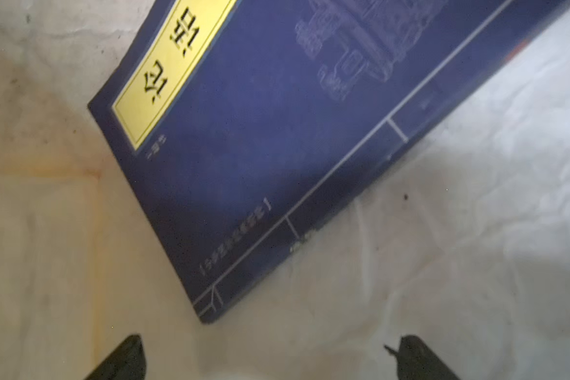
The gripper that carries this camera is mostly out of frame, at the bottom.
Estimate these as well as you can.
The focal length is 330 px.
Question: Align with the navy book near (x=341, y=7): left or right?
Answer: Right.

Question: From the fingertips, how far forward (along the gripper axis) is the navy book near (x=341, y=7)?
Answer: About 2.3 inches.

